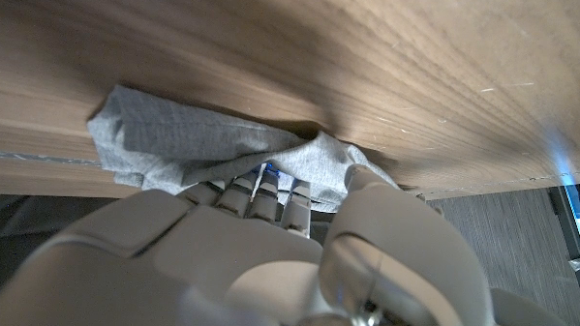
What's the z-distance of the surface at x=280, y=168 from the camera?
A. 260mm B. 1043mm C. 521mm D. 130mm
D

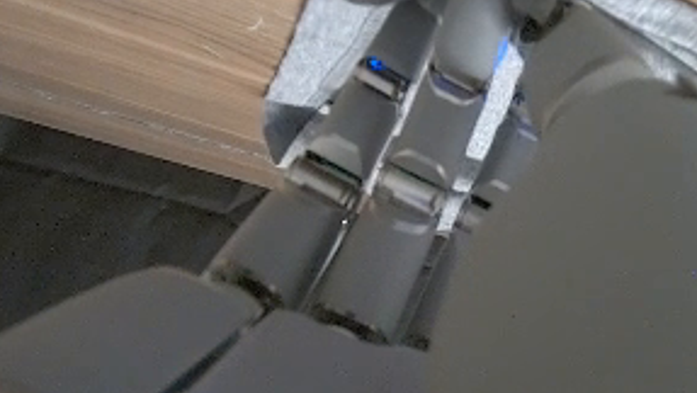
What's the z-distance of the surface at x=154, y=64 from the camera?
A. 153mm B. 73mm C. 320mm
C

